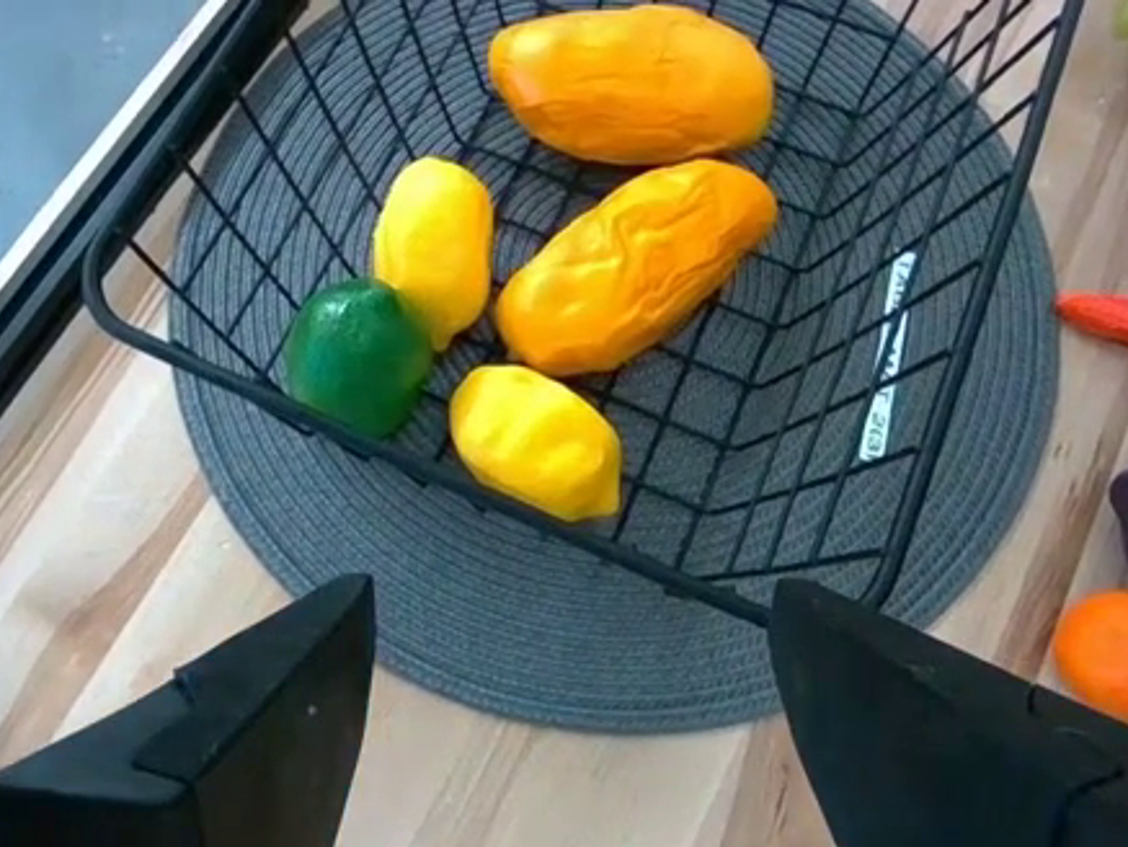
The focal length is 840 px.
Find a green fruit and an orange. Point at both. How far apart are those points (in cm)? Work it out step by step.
Green fruit: pixel (357, 339), depth ≈ 27.9 cm
Orange: pixel (1124, 646), depth ≈ 28.3 cm
Gap across the image ≈ 28.1 cm
Depth gap = 28.3 - 27.9 = 0.4 cm
Total distance = √(gap across the image² + depth gap²) = √(28.1² + 0.4²) = 28.1 cm
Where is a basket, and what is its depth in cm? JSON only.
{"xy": [752, 409], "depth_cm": 33.4}
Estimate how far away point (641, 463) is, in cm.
32.9
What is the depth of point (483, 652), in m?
0.31
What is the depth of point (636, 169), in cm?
36.1
